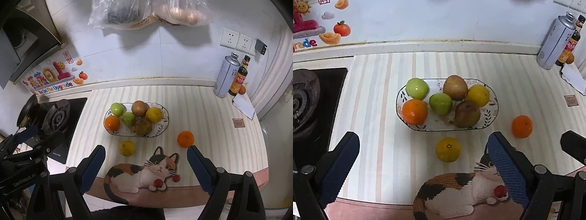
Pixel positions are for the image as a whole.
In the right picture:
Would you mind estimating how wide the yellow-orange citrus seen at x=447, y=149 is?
2.3 inches
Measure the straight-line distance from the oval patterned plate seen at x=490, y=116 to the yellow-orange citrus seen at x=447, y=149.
6.4 inches
